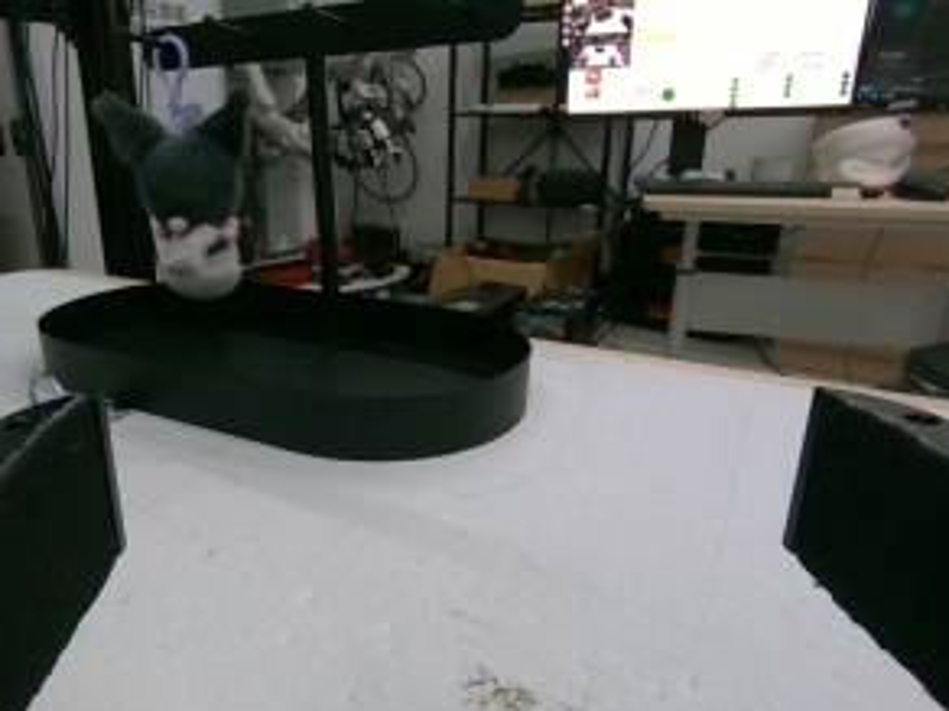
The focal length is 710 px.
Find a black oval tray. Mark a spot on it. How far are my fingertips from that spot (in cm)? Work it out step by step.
Where the fingertips would meet: at (432, 429), depth ≈ 11.2 cm
Black oval tray: at (346, 378), depth ≈ 39.9 cm
Ahead = object depth - fingertip depth = 39.9 - 11.2 = 28.7 cm
Right of the fingertips ≈ -2.6 cm
Down from the fingertips ≈ -1.2 cm
Straight-line distance = sqrt(ahead^2 + right^2 + down^2) = sqrt(28.7^2 + (-2.6)^2 + (-1.2)^2) = 28.8 cm
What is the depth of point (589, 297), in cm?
192.0
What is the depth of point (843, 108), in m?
1.45
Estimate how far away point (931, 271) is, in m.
1.92
